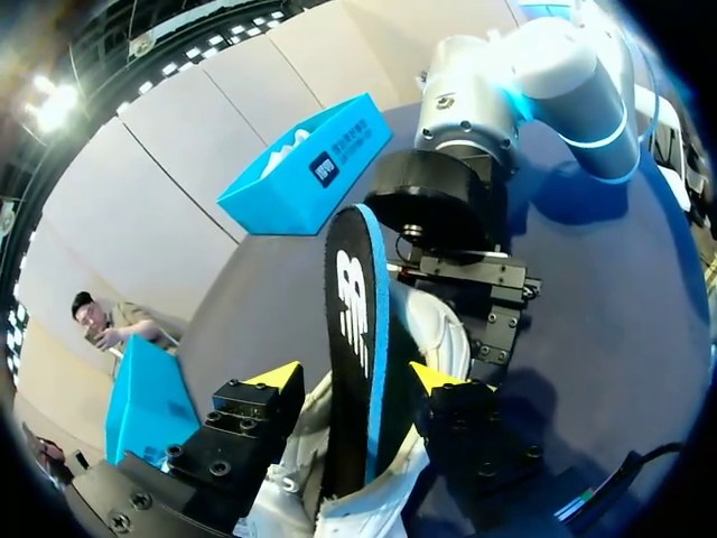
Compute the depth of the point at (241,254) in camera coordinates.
Depth: 0.559 m.

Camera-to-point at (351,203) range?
The depth is 0.424 m.

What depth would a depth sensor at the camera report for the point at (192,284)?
Approximately 1.342 m.

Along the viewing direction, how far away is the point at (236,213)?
It's roughly 0.503 m from the lens.

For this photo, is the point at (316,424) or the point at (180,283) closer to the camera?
It looks like the point at (316,424) is nearer.

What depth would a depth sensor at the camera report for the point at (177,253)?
About 1.237 m from the camera.

